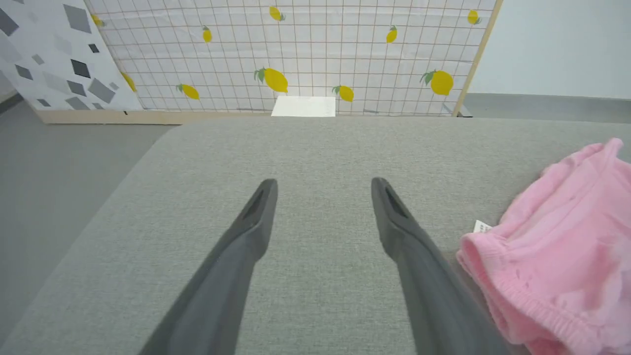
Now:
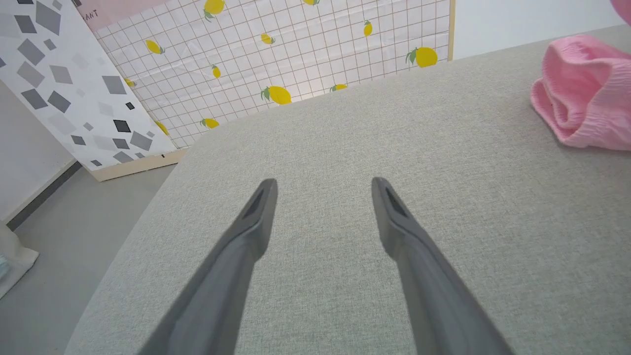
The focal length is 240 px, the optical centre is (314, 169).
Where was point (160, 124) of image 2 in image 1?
[128, 78]
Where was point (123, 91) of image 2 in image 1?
[87, 29]
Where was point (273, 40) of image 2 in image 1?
[282, 17]
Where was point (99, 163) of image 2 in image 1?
[47, 104]
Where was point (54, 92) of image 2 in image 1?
[2, 11]
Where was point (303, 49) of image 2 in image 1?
[315, 37]
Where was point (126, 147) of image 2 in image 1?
[82, 93]
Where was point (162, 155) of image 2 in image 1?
[125, 111]
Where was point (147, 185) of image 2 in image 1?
[101, 143]
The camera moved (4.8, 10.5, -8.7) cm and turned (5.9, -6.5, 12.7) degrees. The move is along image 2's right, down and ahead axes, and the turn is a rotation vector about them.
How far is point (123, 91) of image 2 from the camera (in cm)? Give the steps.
Same point in image 1: (87, 29)
Lens distortion: too large to triangulate
Estimated depth ≈ 97.7 cm
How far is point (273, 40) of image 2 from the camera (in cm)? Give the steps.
Same point in image 1: (282, 17)
Lens distortion: small
With the camera's turn undone = (282, 17) rotated by (-5.9, 6.5, -12.7) degrees = (283, 58)
Disparity in y = 58 − 40 = 18 px
Pixels from centre = 58 − 169 = -111 px
Depth = (focal length × move down − pixels from centre × move ahead) ÷ disparity = (240 × 10.5 − (-111) × (-8.7)) ÷ 18 = (2520 − 965.7) ÷ 18 = 1554.3 ÷ 18 = 86.3 cm
